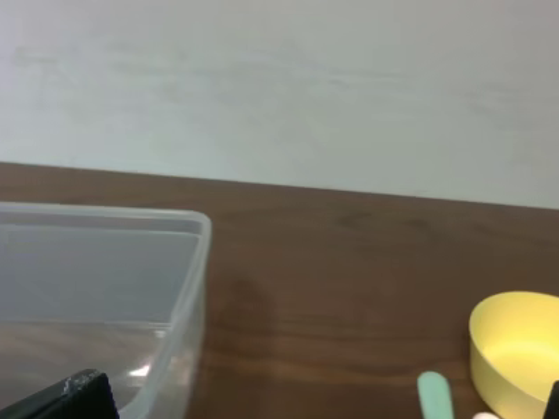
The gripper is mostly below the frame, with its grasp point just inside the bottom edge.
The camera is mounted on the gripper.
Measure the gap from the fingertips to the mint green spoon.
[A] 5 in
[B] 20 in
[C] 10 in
C

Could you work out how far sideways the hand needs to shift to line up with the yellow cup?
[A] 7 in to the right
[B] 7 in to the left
A

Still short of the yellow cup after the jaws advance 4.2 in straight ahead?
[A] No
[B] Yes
B

